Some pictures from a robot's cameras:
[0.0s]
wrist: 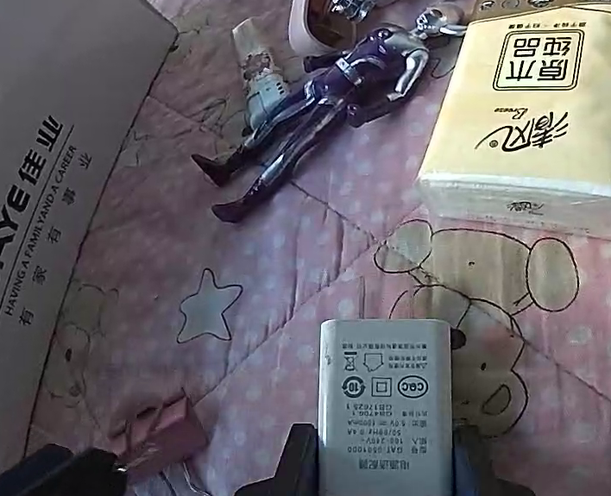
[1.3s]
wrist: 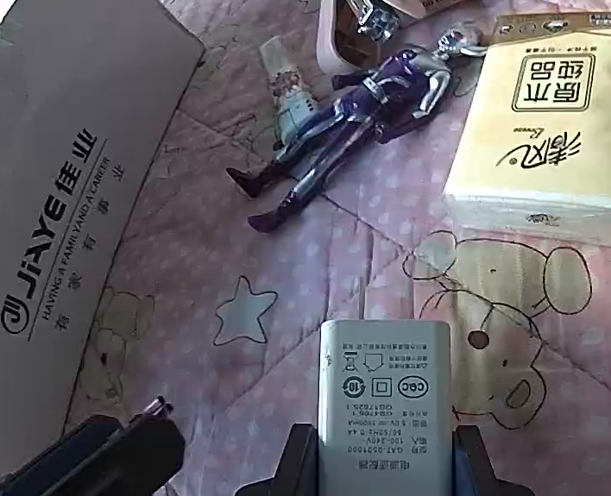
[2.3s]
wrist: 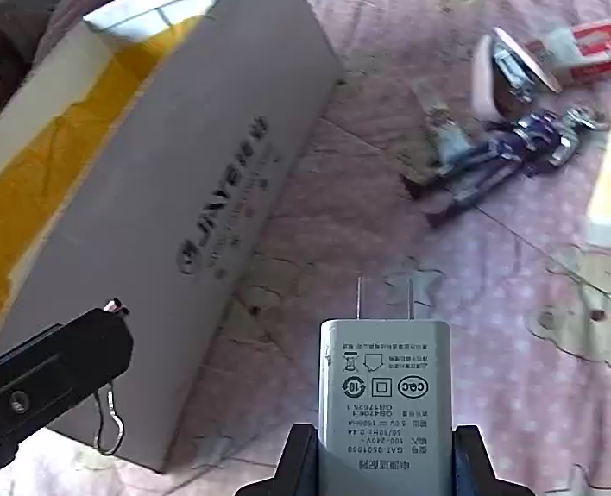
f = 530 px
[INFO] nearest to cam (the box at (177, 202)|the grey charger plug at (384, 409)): The grey charger plug
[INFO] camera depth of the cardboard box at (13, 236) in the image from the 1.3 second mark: 8.6 in
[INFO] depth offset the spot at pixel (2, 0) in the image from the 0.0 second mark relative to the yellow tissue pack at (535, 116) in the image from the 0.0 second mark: 3.6 in
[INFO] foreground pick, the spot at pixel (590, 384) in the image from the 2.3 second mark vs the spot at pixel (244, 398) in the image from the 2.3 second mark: The spot at pixel (590, 384) in the image from the 2.3 second mark
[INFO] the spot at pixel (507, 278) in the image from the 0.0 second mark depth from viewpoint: 5.1 in
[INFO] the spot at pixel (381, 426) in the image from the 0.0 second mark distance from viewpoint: 4.2 in
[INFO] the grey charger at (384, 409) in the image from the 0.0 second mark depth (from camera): 4.3 in
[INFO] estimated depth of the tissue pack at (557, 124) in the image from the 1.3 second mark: 5.0 in
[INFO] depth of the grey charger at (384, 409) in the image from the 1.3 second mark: 4.3 in
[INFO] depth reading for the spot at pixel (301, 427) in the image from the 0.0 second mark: 4.6 in
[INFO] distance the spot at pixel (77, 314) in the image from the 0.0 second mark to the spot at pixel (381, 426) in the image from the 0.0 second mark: 6.9 in
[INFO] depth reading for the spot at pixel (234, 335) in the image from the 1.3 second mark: 7.6 in
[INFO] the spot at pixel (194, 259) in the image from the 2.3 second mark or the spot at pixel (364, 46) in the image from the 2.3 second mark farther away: The spot at pixel (364, 46) in the image from the 2.3 second mark
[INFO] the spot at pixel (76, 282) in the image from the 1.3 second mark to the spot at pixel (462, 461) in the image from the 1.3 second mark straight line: 8.3 in
